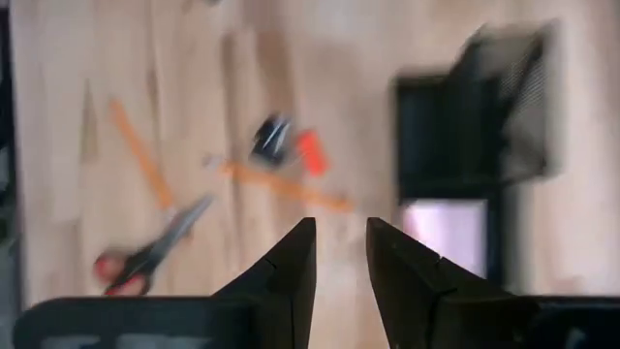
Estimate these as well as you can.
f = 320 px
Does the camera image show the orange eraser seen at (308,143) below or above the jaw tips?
above
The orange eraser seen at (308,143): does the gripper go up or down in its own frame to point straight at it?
down
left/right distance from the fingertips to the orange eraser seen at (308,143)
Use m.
0.020 m to the left
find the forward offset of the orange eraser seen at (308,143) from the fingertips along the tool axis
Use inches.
around 9.3 in
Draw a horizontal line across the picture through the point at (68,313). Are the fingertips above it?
yes
